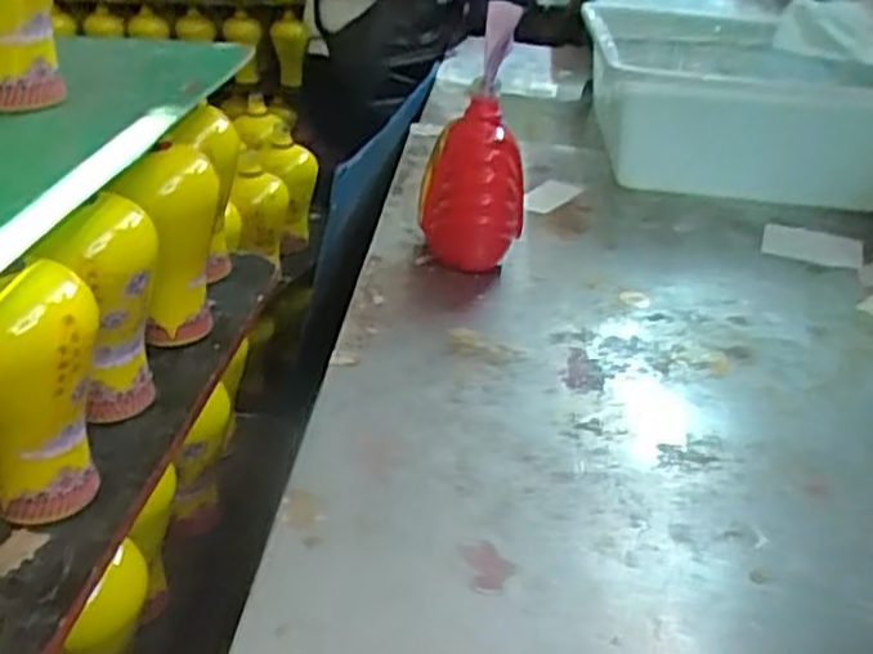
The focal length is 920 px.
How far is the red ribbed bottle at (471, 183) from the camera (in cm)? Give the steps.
Edge pixels: (473, 96), (473, 272)
True size ≈ 15.8 cm
Size in pixels = 272 − 96 = 176 px
Distance = focal length × true size ÷ size in pixels = 920 × 15.8 ÷ 176 = 82.6 cm
